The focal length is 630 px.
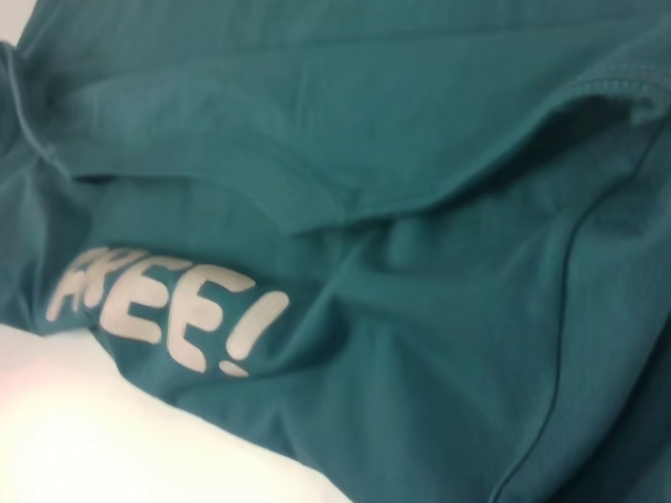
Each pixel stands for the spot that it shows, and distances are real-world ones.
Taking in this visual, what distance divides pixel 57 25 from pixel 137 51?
11.1cm

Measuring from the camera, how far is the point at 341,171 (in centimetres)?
29.7

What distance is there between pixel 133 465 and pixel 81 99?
24.6 cm

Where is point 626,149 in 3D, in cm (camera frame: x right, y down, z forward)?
(10.1, -3.7, 22.7)

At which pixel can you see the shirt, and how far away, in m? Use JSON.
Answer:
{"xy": [419, 158], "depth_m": 0.274}

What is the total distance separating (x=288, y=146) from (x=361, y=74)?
50 mm

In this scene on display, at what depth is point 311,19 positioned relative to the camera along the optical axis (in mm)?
333

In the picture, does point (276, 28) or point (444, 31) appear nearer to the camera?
point (444, 31)

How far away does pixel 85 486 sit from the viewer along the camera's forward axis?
33.9cm

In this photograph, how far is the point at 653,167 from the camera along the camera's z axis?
22.0 cm

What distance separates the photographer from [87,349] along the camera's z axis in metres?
0.367

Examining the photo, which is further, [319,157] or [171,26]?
[171,26]

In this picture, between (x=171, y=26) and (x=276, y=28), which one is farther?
(x=171, y=26)

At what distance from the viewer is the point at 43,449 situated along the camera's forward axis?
0.367 metres

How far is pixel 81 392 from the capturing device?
1.184 ft

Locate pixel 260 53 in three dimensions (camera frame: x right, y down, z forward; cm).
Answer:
(-4.4, -10.9, 34.6)

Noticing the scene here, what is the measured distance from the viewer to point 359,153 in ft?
0.963

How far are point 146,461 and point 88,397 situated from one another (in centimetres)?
6.2
